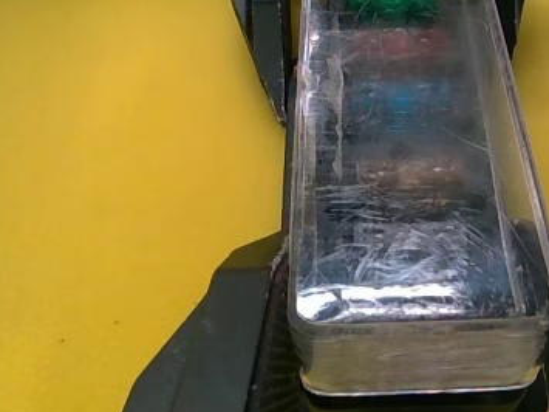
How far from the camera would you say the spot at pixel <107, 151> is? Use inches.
6.2 inches
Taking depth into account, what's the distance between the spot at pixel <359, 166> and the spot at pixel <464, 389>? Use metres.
0.037 metres
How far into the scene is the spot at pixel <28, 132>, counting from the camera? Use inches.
6.5 inches
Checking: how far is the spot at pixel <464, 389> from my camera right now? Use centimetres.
8.5 centimetres
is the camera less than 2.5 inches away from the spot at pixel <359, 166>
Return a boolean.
False
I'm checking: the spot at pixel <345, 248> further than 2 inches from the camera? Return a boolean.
True
